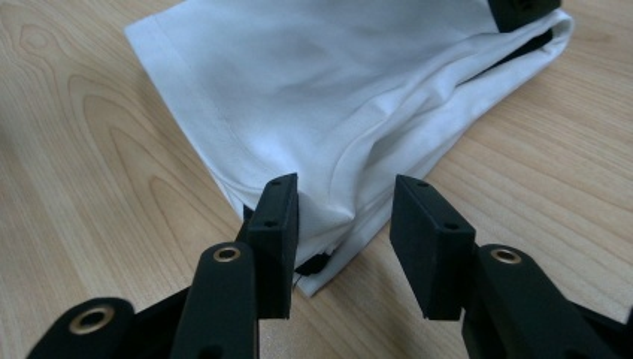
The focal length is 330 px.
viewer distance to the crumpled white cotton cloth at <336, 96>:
16.6 cm
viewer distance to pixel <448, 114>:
14.3 cm
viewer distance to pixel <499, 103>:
15.8 cm
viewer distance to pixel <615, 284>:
10.8 cm
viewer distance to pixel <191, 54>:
19.6 cm
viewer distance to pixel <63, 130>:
18.3 cm
